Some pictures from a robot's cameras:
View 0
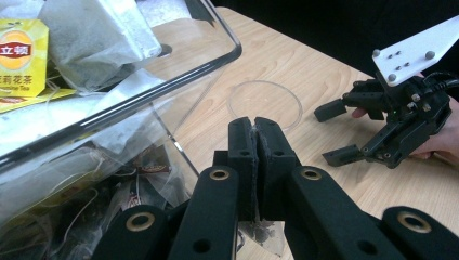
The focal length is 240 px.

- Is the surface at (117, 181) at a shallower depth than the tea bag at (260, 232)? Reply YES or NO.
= NO
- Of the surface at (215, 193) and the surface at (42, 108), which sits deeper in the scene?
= surface at (42, 108)
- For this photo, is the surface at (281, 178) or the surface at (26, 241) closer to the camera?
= surface at (281, 178)
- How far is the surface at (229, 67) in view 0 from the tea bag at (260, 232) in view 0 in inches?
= 14
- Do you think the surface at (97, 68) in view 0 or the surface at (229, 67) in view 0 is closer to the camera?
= surface at (97, 68) in view 0
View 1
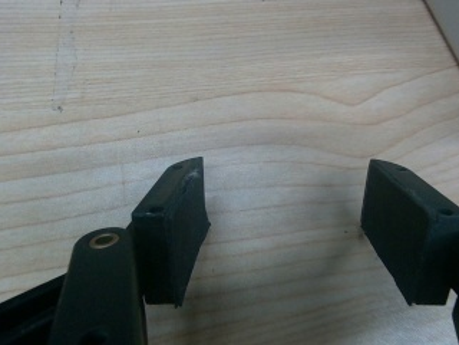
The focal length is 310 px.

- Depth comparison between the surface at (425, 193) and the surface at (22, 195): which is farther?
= surface at (22, 195)
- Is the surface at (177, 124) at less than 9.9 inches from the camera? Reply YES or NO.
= YES
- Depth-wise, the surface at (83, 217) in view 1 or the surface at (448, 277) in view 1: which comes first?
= surface at (448, 277) in view 1
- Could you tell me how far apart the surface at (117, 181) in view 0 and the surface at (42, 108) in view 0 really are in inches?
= 3
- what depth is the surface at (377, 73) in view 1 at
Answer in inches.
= 5
